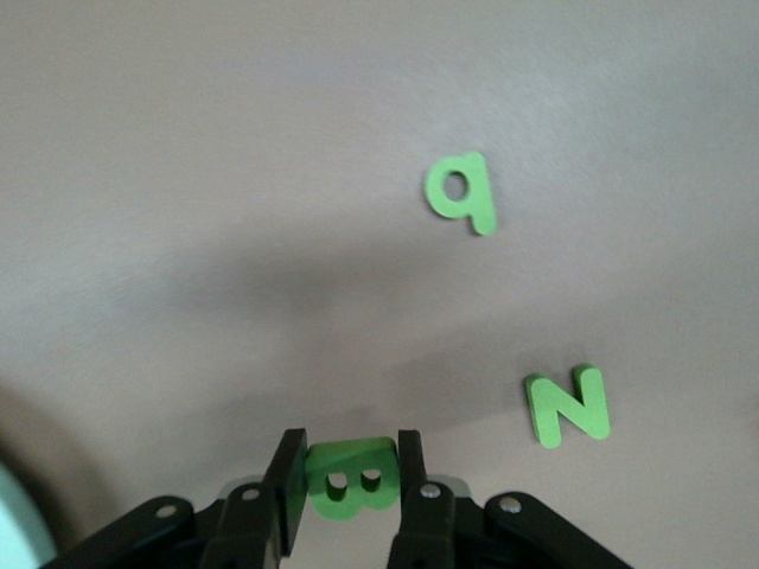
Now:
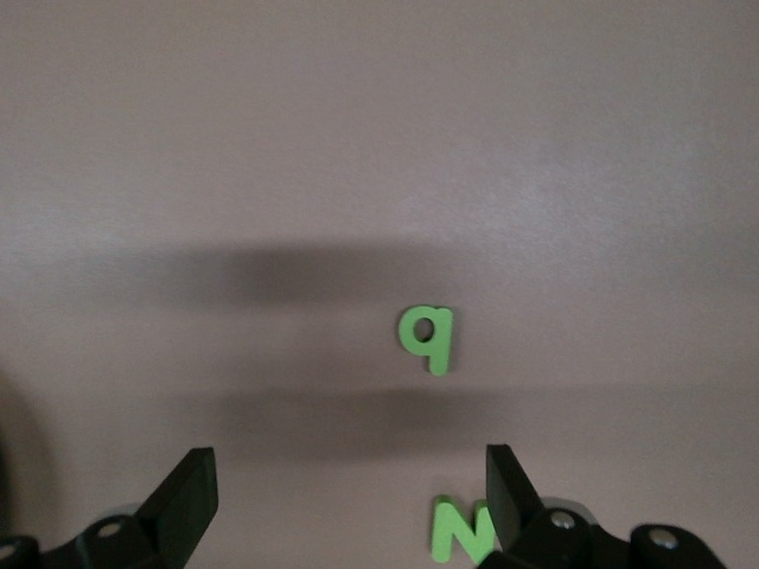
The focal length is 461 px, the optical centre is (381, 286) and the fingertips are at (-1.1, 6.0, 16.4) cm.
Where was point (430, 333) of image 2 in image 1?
[464, 187]
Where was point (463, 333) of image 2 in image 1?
[501, 176]
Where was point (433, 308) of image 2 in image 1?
[459, 157]
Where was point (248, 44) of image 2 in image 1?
out of view
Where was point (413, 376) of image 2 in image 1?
[460, 246]
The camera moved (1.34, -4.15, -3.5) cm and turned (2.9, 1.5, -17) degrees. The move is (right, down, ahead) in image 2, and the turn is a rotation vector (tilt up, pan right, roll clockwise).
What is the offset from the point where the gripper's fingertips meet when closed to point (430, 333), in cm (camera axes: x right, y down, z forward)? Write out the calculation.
Same point in image 1: (464, 187)
Lens distortion: small
With the camera's turn undone = (464, 187) rotated by (-2.9, -1.5, 17) degrees = (473, 238)
Disparity in y = 238 - 333 = -95 px
Pixels from centre = 238 - 286 = -48 px
Depth = (focal length * move down - pixels from centre * move ahead) / disparity = (461 * (-4.15) - (-48) * (-3.5)) / (-95) = (-1913.15 - 168) / (-95) = -2081.15 / (-95) = 21.9 cm
Right of the camera = (x - centre x) * depth / focal length = (430 - 381) * 21.9 / 461 = 2.3 cm
Down from the camera = (y - centre y) * depth / focal length = (333 - 286) * 21.9 / 461 = 2.2 cm
From the fingertips = (right, down, depth) - fingertips = (2.3, 2.2, 21.9) - (-1.1, 6.0, 16.4) = (3.4, -3.8, 5.5) cm
If I closed now, would that point be between the fingertips? no
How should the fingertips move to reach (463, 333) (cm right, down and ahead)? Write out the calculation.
Same point in image 1: (501, 176)
Lens distortion: small
With the camera's turn undone = (501, 176) rotated by (-2.9, -1.5, 17) degrees = (510, 238)
Disparity in y = 238 - 333 = -95 px
Pixels from centre = 238 - 286 = -48 px
Depth = (focal length * move down - pixels from centre * move ahead) / disparity = (461 * (-4.15) - (-48) * (-3.5)) / (-95) = (-1913.15 - 168) / (-95) = -2081.15 / (-95) = 21.9 cm
Right of the camera = (x - centre x) * depth / focal length = (463 - 381) * 21.9 / 461 = 3.9 cm
Down from the camera = (y - centre y) * depth / focal length = (333 - 286) * 21.9 / 461 = 2.2 cm
From the fingertips = (right, down, depth) - fingertips = (3.9, 2.2, 21.9) - (-1.1, 6.0, 16.4) = (5.0, -3.8, 5.5) cm
If I closed now, would that point be between the fingertips? no
